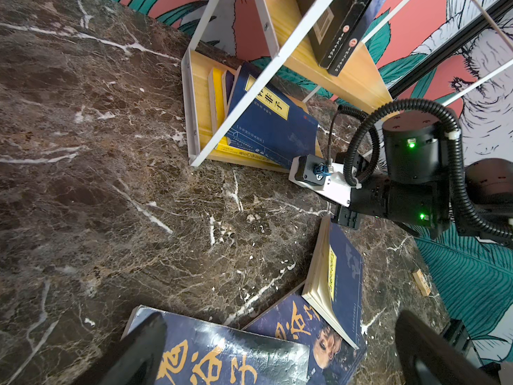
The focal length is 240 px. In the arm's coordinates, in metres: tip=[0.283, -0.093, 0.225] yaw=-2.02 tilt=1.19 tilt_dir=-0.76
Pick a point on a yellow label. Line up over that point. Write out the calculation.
Yellow label: pixel (333, 256)
Going straight down, the gripper lands at: (146, 353)
Gap right in the image ≈ 0.268 m
Gap up in the image ≈ 0.141 m
Image right, in the arm's axes = (cos(yaw), sin(yaw)) = (cos(-2.02), sin(-2.02)) = (-0.434, -0.901)
Image up, in the arm's axes = (-sin(yaw), cos(yaw)) = (0.901, -0.434)
Move = gap right * image right + gap up * image up = 0.268 * (-0.434, -0.901) + 0.141 * (0.901, -0.434) = (0.011, -0.303) m
New position = tip + move = (0.283, -0.093) + (0.011, -0.303) = (0.294, -0.396) m
Distance to move = sqrt(0.011^2 + (-0.303)^2) = 0.303 m
Lined up already (within 0.02 m)? 0.303 >= 0.02, so no
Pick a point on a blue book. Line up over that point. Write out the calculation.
Blue book: pixel (291, 322)
Going straight down, the gripper lands at: (146, 353)
Gap right in the image ≈ 0.175 m
Gap up in the image ≈ 0.036 m
Image right, in the arm's axes = (cos(yaw), sin(yaw)) = (cos(-2.02), sin(-2.02)) = (-0.434, -0.901)
Image up, in the arm's axes = (-sin(yaw), cos(yaw)) = (0.901, -0.434)
Move = gap right * image right + gap up * image up = 0.175 * (-0.434, -0.901) + 0.036 * (0.901, -0.434) = (-0.044, -0.173) m
New position = tip + move = (0.283, -0.093) + (-0.044, -0.173) = (0.239, -0.266) m
Distance to move = sqrt((-0.044)^2 + (-0.173)^2) = 0.179 m
Lined up already (within 0.02 m)? 0.179 >= 0.02, so no
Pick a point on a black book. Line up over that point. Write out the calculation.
Black book: pixel (333, 26)
Going straight down, the gripper lands at: (146, 353)
Gap right in the image ≈ 0.046 m
Gap up in the image ≈ 0.246 m
Image right, in the arm's axes = (cos(yaw), sin(yaw)) = (cos(-2.02), sin(-2.02)) = (-0.434, -0.901)
Image up, in the arm's axes = (-sin(yaw), cos(yaw)) = (0.901, -0.434)
Move = gap right * image right + gap up * image up = 0.046 * (-0.434, -0.901) + 0.246 * (0.901, -0.434) = (0.202, -0.148) m
New position = tip + move = (0.283, -0.093) + (0.202, -0.148) = (0.485, -0.241) m
Distance to move = sqrt(0.202^2 + (-0.148)^2) = 0.250 m
Lined up already (within 0.02 m)? 0.250 >= 0.02, so no
